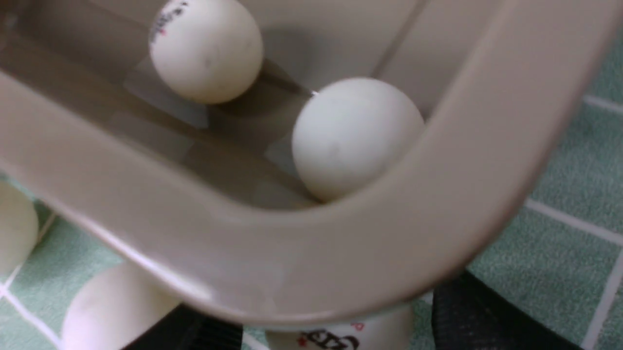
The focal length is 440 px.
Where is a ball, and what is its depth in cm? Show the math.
Position in the image: (206, 46)
Edges: (150, 52), (263, 52)
Apparent size = 263 − 150 = 113 px
Physical size ≈ 3.7 cm
Distance from the camera = focal length × physical size / apparent size = 440 × 3.7 / 113 = 14.4 cm
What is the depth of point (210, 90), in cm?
15.1
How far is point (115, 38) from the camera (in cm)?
21.0
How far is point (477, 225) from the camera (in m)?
0.068
